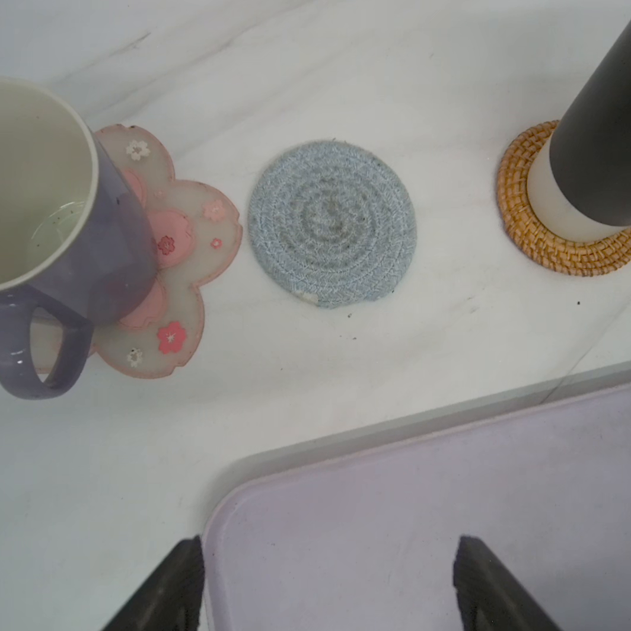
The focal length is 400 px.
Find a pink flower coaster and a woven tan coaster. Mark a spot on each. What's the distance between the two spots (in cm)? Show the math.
Pink flower coaster: pixel (149, 344), depth ≈ 23.7 cm
Woven tan coaster: pixel (571, 258), depth ≈ 26.2 cm
Difference in the image plane ≈ 27.0 cm
Depth difference = 26.2 − 23.7 = 2.5 cm
Straight-line distance = √(difference in the image plane² + depth difference²) = √(27.0² + 2.5²) = 27.1 cm
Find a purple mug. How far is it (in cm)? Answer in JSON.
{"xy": [6, 216], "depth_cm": 21.4}
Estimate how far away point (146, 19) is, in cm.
27.9
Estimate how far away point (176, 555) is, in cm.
8.6
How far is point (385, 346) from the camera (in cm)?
24.8
